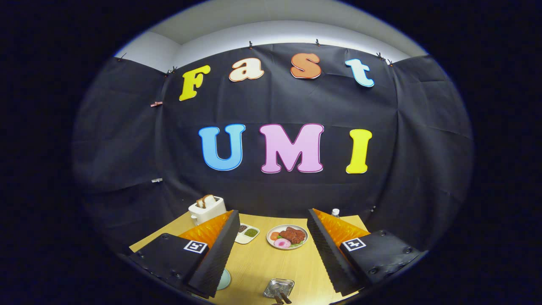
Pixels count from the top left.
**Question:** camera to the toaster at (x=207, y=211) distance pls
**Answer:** 619mm

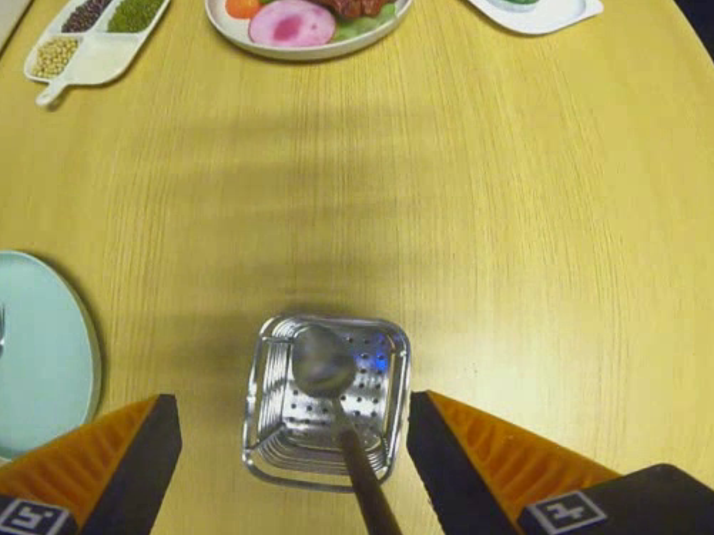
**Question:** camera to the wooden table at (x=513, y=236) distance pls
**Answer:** 321mm

